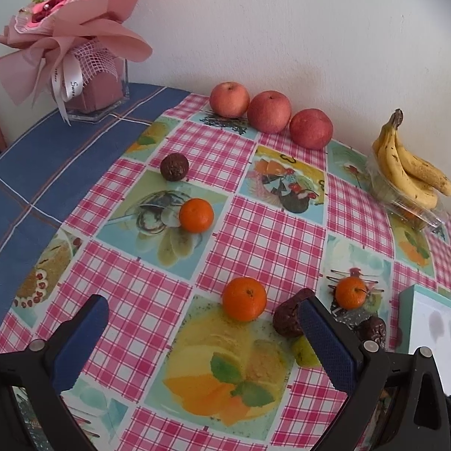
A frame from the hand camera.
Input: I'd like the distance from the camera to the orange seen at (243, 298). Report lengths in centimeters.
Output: 17.7
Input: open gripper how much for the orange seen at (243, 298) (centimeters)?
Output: 3.9
